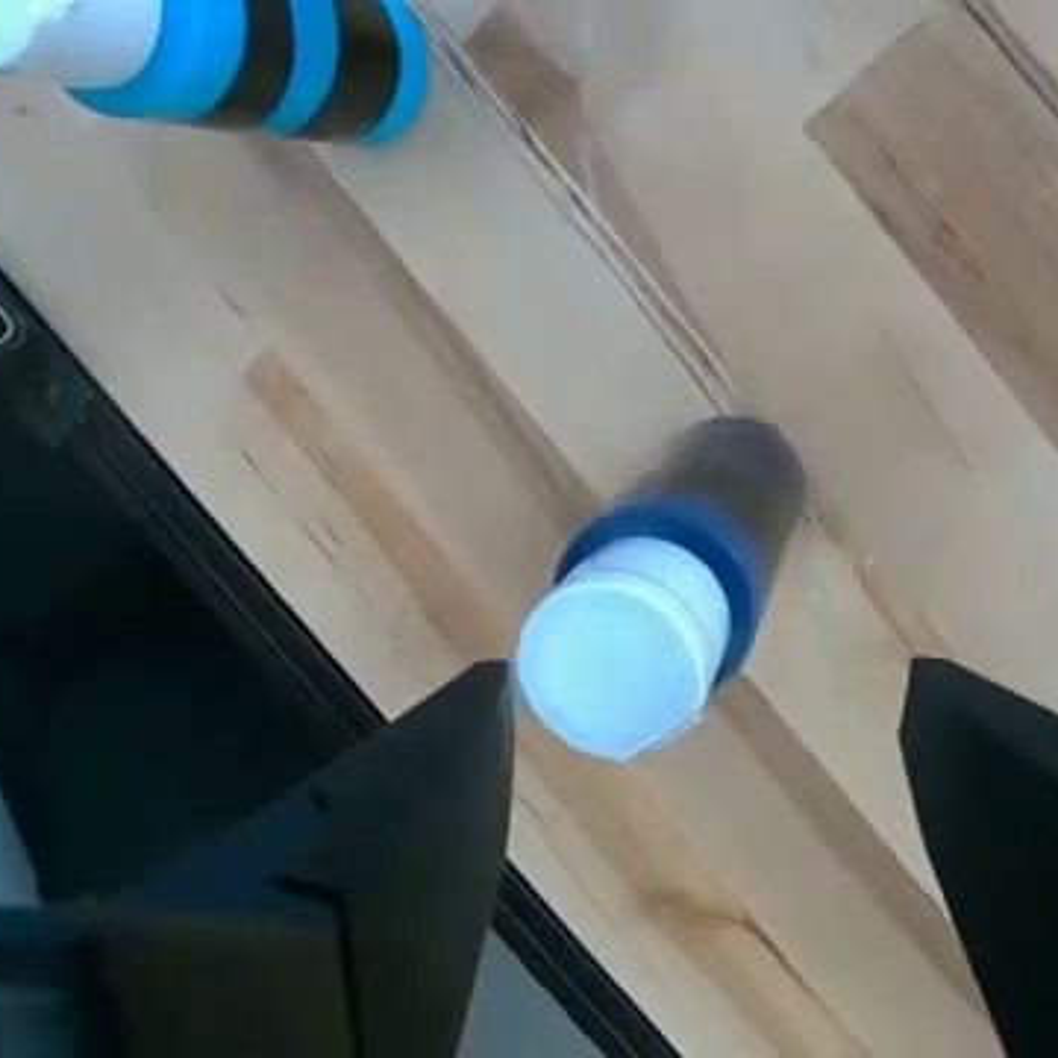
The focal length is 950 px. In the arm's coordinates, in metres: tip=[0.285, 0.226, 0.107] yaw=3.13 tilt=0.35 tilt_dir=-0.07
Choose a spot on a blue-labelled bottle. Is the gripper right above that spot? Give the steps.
Blue-labelled bottle: at (645, 615)
Going straight down, the gripper lands at: (854, 458)
Error right in the picture: about -0.015 m
Error up in the picture: about 0.001 m
Picture right, in the arm's axes = (cos(yaw), sin(yaw)) = (cos(3.13), sin(3.13)) = (-1.000, 0.012)
Picture up, in the arm's axes = (-sin(yaw), cos(yaw)) = (-0.012, -1.000)
Move = error right * picture right + error up * picture up = -0.015 * (-1.000, 0.012) + 0.001 * (-0.012, -1.000) = (0.015, -0.001) m
Target = tip + move = (0.285, 0.226) + (0.015, -0.001) = (0.300, 0.225) m
Length of the move = sqrt(0.015^2 + (-0.001)^2) = 0.015 m
Lined up (within 0.02 m)? 0.015 < 0.02, so yes
